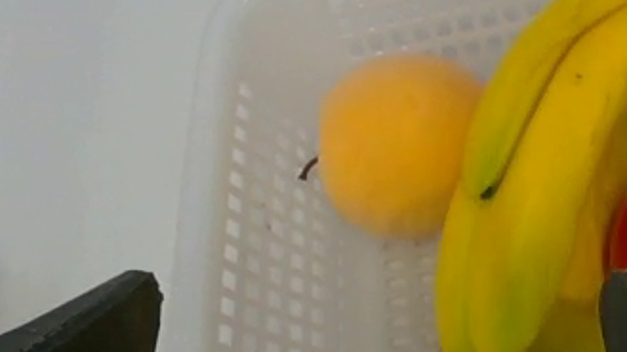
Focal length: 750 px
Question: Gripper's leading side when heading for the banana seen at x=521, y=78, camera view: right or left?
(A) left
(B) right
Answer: B

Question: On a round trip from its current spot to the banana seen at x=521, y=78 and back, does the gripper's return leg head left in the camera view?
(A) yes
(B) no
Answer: A

